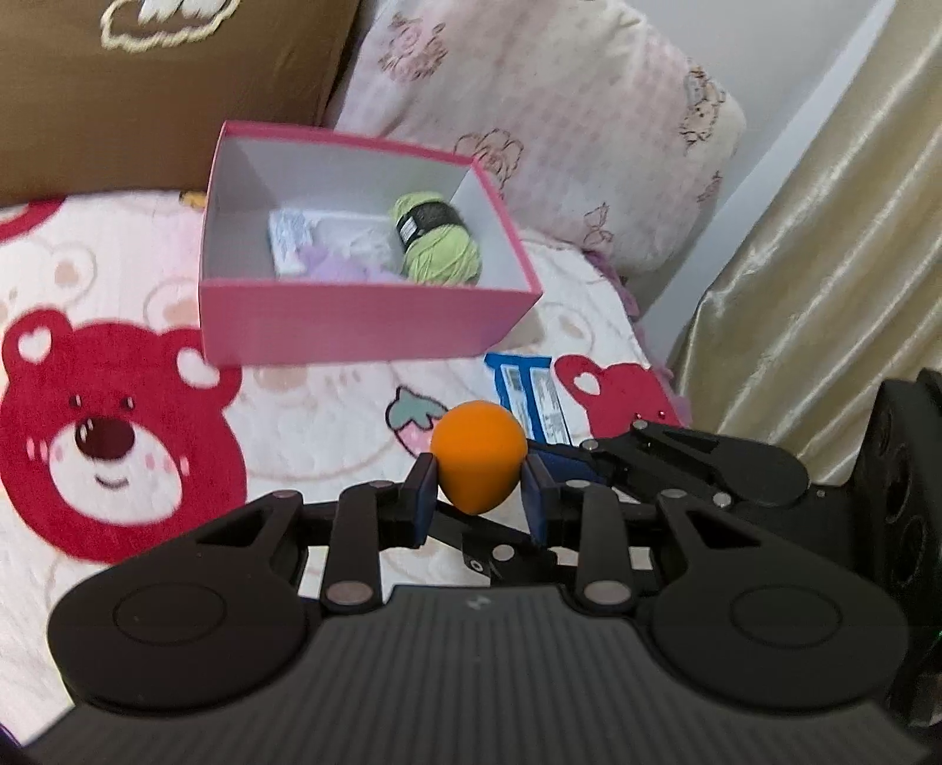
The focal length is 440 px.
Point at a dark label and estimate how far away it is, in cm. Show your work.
Location: (427, 216)
Endpoints: (398, 232), (455, 210)
Size in the image = √((455 - 398)² + (232 - 210)²) = 61 px
Real size ≈ 6.7 cm
Distance from the camera = focal length × real size / size in the image = 440 × 6.7 / 61 = 48.3 cm
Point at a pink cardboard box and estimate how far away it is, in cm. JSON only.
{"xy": [256, 319], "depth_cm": 29.2}
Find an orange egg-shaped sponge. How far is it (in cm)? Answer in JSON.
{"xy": [478, 445], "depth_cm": 15.4}
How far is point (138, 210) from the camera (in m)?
0.345
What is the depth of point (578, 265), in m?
0.647
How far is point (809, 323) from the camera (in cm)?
67.0
